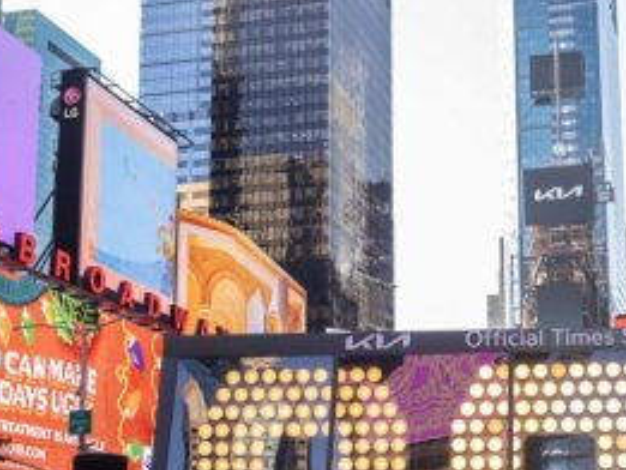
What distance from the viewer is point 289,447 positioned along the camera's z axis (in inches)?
263

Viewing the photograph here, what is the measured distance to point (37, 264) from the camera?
4340cm

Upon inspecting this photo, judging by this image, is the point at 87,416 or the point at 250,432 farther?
the point at 87,416

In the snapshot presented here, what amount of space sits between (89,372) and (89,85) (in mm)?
11426

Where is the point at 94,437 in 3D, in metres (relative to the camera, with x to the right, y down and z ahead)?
(-6.73, 6.36, 43.73)

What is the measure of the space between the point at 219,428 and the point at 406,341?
1.00 m

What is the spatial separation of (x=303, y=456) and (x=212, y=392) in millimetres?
558

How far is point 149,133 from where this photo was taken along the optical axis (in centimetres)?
5435

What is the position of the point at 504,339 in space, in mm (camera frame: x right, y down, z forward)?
(937, 513, 6541)

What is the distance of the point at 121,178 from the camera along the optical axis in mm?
51587

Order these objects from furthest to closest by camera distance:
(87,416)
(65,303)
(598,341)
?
1. (65,303)
2. (87,416)
3. (598,341)

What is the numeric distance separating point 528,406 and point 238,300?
193ft

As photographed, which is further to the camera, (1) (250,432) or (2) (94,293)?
(2) (94,293)

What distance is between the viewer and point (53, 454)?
41.7m

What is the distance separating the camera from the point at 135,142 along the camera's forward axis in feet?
175

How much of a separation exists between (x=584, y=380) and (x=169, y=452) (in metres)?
2.04

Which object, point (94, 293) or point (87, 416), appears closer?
point (87, 416)

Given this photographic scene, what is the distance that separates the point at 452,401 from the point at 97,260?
43.3m

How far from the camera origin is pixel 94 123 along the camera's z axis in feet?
164

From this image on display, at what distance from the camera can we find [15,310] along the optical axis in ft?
133

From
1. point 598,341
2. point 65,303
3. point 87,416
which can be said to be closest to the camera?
point 598,341

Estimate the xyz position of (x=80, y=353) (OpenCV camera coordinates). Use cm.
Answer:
(-722, 375, 4409)

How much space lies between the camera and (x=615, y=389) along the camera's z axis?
21.0 ft
